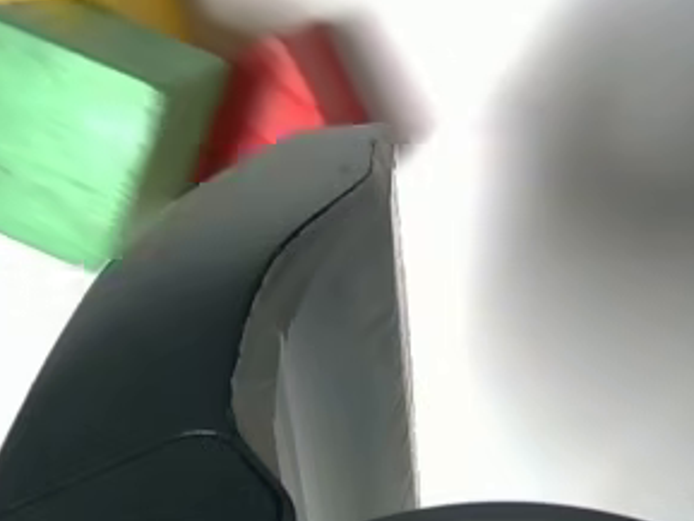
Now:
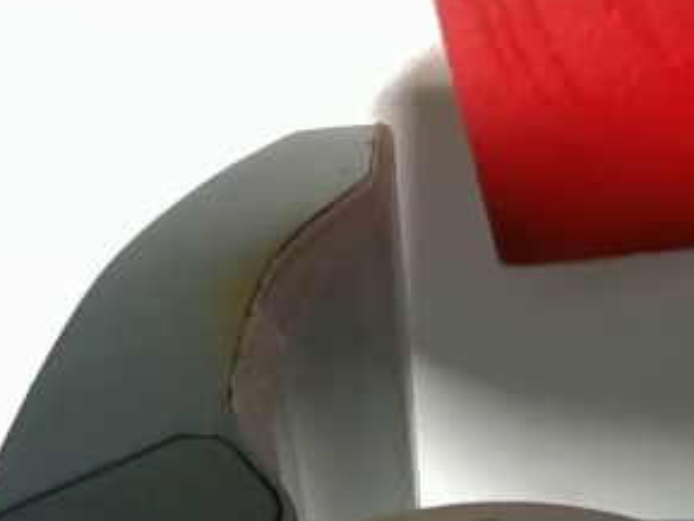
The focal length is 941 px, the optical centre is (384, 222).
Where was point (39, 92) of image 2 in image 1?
out of view
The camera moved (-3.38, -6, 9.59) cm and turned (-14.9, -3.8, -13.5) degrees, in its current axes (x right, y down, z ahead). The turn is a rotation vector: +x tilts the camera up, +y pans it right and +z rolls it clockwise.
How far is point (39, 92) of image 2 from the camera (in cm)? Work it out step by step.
Match in image 1: out of view, so can't triangulate
Depth ≈ 17.4 cm
